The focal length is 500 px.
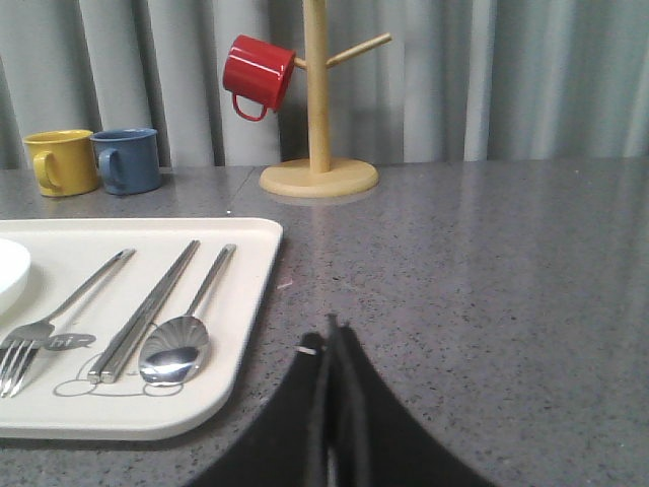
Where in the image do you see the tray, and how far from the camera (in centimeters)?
(225, 367), 27.5 centimeters

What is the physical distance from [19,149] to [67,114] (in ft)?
0.337

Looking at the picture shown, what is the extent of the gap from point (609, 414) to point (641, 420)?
1.3 centimetres

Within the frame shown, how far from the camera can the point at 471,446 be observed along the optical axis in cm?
22.0

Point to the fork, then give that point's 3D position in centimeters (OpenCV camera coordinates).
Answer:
(41, 329), at (-16.3, 5.7, 29.3)

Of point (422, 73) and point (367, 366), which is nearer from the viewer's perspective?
point (367, 366)

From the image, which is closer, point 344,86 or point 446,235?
point 446,235

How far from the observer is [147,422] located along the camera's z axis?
239 millimetres

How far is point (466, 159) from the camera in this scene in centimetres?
70.7

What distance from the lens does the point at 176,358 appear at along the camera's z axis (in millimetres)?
275

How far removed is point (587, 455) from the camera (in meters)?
0.214

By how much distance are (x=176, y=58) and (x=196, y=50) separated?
1.14 inches

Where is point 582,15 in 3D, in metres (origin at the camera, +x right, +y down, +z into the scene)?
(0.330, -0.273, 0.636)

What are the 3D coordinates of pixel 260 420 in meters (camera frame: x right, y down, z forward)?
(-0.009, 0.029, 0.077)

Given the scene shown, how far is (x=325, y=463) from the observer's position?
6.7 centimetres

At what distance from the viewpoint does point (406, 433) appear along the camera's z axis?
72 millimetres

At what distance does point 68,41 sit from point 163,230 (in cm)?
38.2

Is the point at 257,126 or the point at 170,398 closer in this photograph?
the point at 170,398

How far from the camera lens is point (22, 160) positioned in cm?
74.4
